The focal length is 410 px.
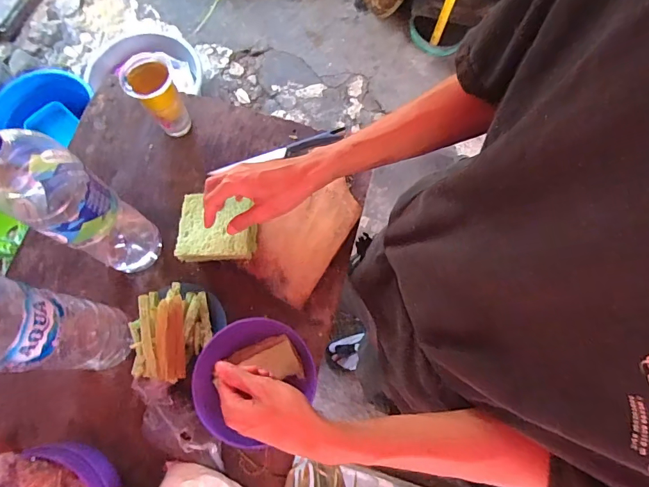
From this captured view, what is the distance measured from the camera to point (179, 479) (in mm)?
481

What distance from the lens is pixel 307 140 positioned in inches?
26.62

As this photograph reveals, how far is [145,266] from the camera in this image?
62.4cm

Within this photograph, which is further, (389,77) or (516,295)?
(389,77)

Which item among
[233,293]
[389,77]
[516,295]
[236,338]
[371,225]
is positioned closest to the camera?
[516,295]

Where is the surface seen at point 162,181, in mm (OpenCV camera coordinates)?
(-263, -100, 665)

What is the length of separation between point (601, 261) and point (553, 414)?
12.1 centimetres

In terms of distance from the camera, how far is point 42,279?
63.6 centimetres

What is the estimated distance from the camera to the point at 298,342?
562 mm

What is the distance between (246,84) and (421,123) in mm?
1436

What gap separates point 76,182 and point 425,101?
1.383 ft

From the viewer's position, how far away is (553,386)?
28.8 cm

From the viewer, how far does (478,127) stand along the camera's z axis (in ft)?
1.49

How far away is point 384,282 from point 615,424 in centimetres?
29.0

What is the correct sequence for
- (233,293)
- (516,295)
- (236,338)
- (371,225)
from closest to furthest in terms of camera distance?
(516,295), (236,338), (233,293), (371,225)

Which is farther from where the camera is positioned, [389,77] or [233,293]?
[389,77]

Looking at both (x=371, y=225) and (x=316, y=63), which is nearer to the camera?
(x=371, y=225)

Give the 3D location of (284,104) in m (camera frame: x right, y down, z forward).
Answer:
(-0.167, -0.576, 1.697)

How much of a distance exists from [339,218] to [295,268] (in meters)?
0.10

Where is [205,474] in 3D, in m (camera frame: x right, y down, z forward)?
(-0.143, 0.279, 0.496)

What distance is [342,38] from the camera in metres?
1.75

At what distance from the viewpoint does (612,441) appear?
9.81 inches

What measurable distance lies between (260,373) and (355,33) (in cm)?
168.9
